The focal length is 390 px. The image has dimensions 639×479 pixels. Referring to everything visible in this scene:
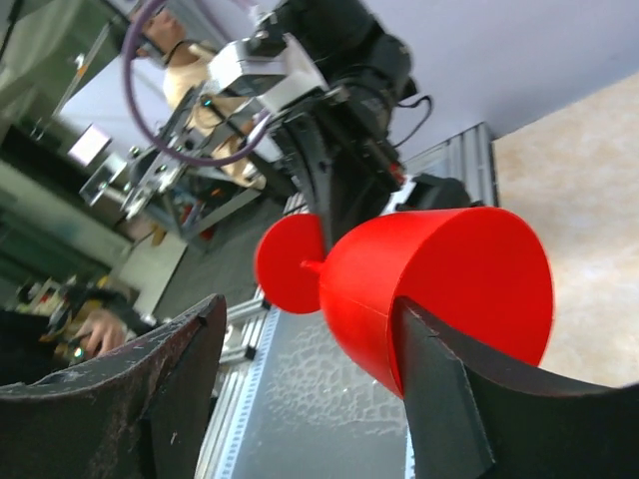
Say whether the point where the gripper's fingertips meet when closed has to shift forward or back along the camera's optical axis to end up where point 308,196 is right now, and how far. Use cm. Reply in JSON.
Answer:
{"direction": "forward", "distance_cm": 15.0}

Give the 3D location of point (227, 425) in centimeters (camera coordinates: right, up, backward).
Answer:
(-17.4, -34.6, -73.6)

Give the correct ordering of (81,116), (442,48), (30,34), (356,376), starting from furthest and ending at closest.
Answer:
(30,34)
(81,116)
(442,48)
(356,376)

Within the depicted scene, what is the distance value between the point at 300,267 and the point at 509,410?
0.758 ft

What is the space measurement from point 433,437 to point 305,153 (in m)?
0.226

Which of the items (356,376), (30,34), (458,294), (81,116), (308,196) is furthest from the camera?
(30,34)

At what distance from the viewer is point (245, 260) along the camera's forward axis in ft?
10.282

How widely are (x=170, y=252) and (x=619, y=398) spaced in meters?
4.940

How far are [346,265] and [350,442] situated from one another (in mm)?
443

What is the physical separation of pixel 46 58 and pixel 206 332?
15.637 ft

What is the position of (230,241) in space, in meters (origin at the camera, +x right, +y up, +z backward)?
(-0.829, 0.007, -3.640)

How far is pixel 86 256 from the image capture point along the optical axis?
4997 mm

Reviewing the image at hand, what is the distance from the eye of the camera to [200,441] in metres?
0.109

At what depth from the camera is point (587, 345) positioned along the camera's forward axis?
40.2 centimetres

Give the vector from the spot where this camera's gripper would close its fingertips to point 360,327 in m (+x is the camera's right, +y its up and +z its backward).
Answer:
(0.020, -0.012, 0.000)

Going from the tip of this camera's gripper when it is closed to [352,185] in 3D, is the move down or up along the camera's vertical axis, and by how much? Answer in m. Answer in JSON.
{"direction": "up", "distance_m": 0.064}

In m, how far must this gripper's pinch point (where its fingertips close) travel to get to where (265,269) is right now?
0.131

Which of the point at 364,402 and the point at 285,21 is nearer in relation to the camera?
the point at 285,21

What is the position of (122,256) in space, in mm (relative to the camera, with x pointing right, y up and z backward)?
(-2622, -189, -5177)

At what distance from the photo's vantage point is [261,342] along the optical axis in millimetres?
818

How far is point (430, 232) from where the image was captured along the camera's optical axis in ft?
0.461

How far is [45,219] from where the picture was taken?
15.448ft

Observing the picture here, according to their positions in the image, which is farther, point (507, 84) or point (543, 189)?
point (507, 84)

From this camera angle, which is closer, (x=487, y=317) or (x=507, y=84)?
(x=487, y=317)

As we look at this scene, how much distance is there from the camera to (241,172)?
1.572m

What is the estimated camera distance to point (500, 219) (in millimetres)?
149

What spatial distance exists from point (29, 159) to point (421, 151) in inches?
195.89
